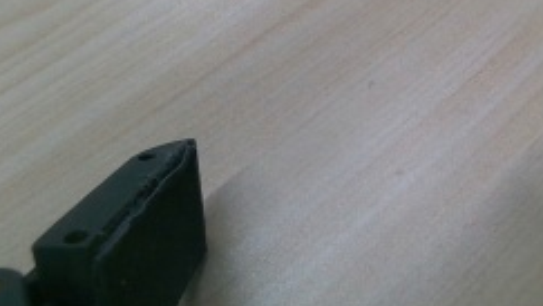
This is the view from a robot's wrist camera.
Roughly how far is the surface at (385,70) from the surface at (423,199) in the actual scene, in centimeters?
3.7
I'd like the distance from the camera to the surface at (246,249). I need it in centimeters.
10.9
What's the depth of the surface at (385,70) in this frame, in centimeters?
12.5
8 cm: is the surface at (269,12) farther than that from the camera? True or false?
True.
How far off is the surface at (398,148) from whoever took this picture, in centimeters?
11.4
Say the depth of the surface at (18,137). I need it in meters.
0.129
